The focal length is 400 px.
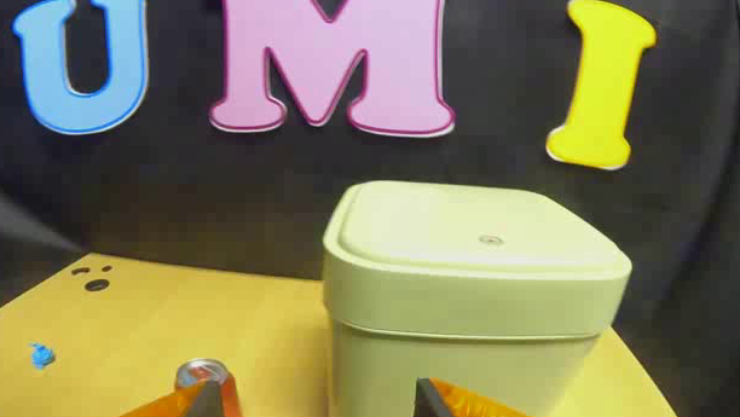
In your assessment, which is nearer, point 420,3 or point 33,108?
point 420,3

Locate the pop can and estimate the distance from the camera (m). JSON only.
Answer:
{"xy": [233, 416], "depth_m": 0.317}

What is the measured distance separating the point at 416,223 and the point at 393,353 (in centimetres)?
9.0

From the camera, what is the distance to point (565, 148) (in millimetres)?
544

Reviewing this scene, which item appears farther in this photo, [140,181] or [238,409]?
[140,181]

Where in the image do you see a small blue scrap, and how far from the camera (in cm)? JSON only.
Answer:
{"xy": [41, 355], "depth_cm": 38.1}

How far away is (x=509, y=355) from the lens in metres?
0.20

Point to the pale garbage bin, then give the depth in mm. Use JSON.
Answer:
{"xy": [470, 346], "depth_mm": 194}

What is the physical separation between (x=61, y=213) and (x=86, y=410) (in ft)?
1.81

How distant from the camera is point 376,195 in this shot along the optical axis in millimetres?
307

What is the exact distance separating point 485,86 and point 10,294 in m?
1.15

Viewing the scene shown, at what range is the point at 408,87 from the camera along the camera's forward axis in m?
0.51

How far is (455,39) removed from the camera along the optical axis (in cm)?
48.1

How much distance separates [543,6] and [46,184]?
0.98 metres

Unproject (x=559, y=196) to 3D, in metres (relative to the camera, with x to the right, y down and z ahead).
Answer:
(0.310, -0.025, 0.583)

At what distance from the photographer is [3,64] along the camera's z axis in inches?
17.83

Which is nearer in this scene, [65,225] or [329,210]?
[329,210]

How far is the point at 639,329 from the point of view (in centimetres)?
69.7

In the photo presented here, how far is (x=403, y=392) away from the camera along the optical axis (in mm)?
210

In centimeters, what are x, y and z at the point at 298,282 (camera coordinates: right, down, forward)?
(-13.4, 15.8, 71.3)
